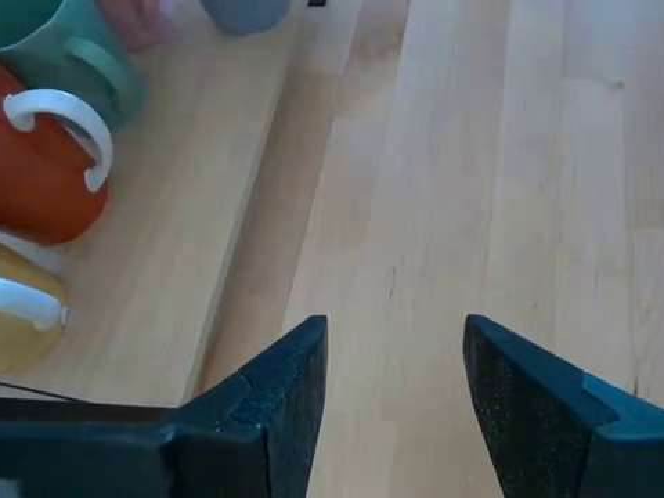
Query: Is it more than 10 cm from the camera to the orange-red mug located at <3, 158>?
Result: yes
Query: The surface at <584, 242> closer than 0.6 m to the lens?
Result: yes
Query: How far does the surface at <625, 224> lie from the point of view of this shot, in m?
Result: 0.311 m
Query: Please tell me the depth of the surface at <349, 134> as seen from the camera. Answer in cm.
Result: 38.0 cm
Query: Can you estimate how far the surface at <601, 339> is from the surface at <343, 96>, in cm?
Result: 27.9 cm
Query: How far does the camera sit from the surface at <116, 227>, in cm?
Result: 33.3 cm
